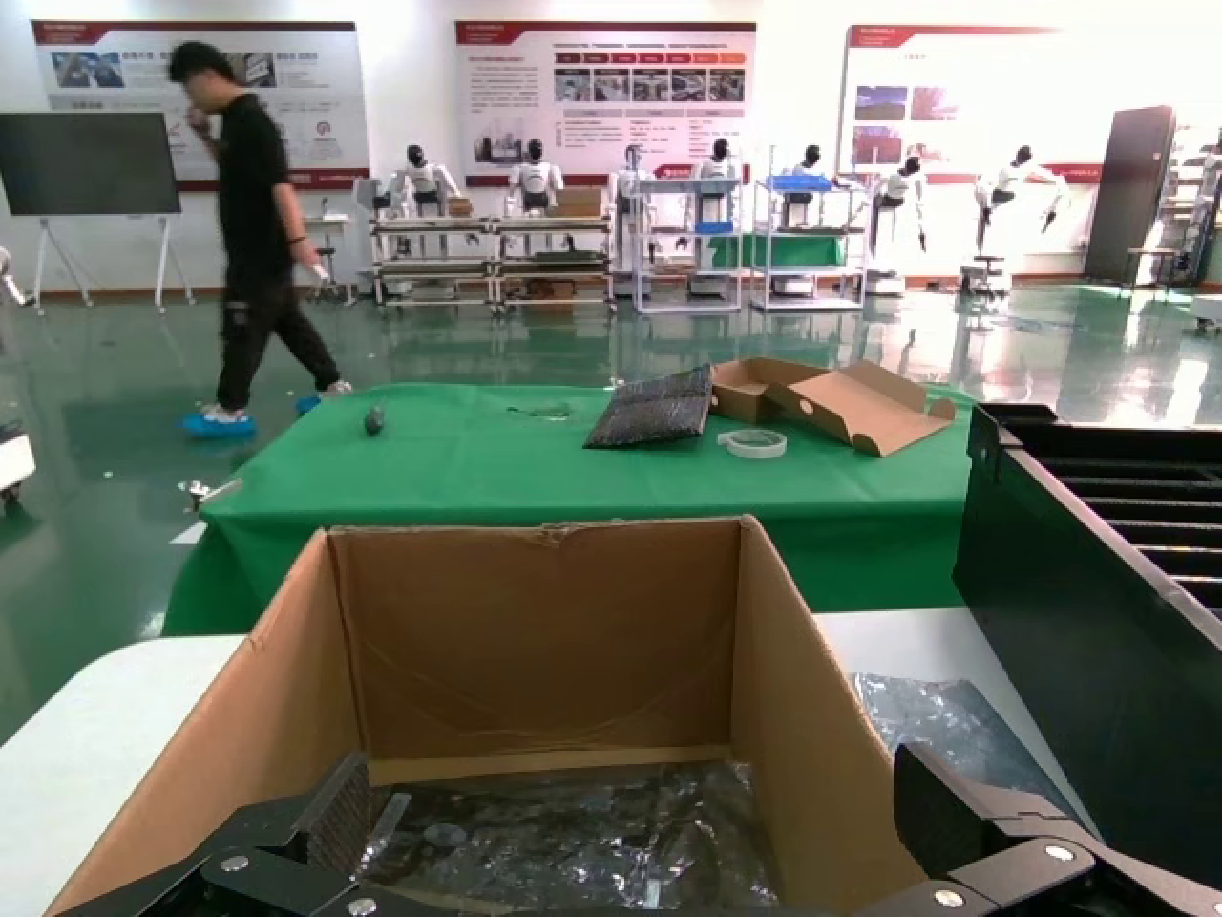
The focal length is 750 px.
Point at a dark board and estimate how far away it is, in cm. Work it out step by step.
Pixel: (65, 163)
Edge pixels: (89, 113), (89, 214)
Apparent size = 214 - 113 = 101 px
Physical size: about 81.9 cm
Depth = focal length * physical size / apparent size = 750 * 81.9 / 101 = 608.2 cm
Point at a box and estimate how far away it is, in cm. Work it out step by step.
Pixel: (867, 405)
Edge pixels: (714, 368), (944, 427)
Apparent size = sqrt((944 - 714)^2 + (427 - 368)^2) = 237 px
Physical size: about 41.6 cm
Depth = focal length * physical size / apparent size = 750 * 41.6 / 237 = 131.6 cm
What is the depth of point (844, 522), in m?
0.918
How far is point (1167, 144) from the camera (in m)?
6.809
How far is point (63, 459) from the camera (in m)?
3.676
